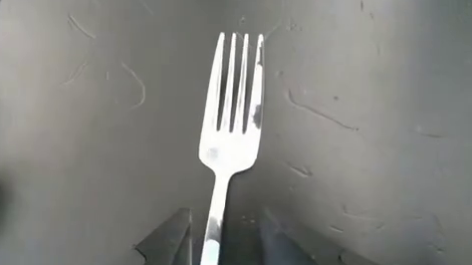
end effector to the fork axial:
4 cm
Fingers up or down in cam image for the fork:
up
